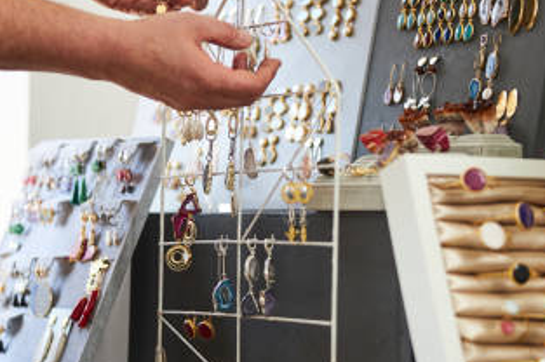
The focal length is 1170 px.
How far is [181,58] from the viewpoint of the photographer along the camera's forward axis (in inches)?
44.2

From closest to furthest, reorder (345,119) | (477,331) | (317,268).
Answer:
1. (477,331)
2. (317,268)
3. (345,119)

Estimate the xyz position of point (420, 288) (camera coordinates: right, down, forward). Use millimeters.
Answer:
(138, 100, 1091)

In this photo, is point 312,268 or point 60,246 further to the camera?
point 60,246

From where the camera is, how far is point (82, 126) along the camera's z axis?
2.71 metres

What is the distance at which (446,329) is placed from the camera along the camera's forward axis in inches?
41.8

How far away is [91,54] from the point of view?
3.57 feet

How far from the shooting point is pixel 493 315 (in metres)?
1.09

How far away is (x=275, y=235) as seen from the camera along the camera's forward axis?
1514mm

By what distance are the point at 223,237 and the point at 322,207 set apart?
9.2 inches

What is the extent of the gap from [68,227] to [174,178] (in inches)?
7.9

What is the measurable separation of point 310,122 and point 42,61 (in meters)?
0.74

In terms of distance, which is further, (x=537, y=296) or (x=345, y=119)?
(x=345, y=119)

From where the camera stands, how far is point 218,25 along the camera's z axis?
119 cm

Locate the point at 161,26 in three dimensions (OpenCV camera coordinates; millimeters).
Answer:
(-107, -148, 1127)

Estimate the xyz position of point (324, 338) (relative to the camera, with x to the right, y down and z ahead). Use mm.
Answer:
(63, 191, 1419)

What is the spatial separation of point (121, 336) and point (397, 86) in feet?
1.85

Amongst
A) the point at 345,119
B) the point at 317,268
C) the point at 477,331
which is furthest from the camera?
the point at 345,119

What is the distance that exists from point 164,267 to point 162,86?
61 centimetres

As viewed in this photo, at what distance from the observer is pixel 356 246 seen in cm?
138

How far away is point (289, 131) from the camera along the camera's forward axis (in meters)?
1.80

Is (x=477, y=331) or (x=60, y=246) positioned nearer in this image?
(x=477, y=331)

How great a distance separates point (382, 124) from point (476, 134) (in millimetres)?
275
